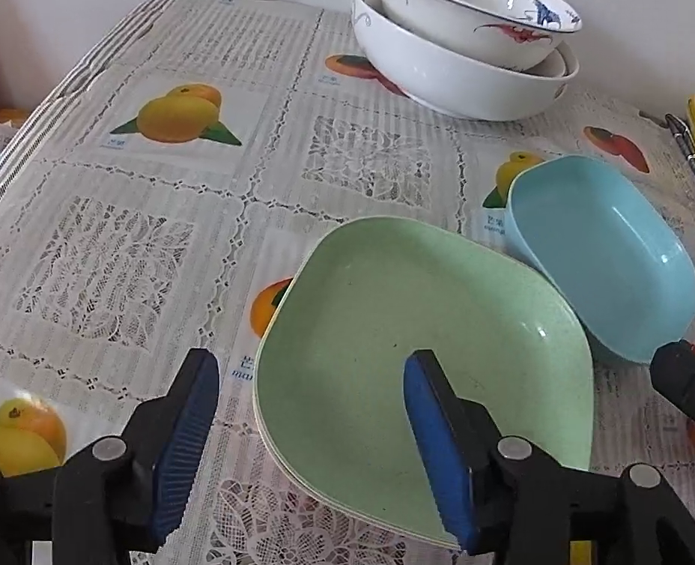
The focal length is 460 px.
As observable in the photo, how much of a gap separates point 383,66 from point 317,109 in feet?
0.19

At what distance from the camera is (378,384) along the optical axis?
0.20 metres

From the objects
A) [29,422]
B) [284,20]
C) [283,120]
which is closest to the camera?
[29,422]

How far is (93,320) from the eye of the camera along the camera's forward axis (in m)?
0.19

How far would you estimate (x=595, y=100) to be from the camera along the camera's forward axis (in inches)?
17.05

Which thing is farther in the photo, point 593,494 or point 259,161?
point 259,161

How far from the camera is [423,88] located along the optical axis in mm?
300

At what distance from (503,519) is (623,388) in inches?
8.27

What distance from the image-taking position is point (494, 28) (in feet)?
0.85

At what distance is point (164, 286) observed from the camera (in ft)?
0.69

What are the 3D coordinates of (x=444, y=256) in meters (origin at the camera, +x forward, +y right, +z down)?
(0.229, 0.049, -0.013)

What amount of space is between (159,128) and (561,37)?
0.29 m

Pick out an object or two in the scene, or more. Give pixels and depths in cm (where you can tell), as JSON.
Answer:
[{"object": "green square plate", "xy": [422, 339]}, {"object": "blue square plate", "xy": [604, 255], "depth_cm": 27.9}]

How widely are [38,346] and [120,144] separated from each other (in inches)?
5.56

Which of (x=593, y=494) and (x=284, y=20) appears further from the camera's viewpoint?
(x=284, y=20)

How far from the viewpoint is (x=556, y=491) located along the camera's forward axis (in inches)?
2.71

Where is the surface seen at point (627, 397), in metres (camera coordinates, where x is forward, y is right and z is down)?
(0.226, 0.163, 0.069)

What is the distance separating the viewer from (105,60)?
1.000ft
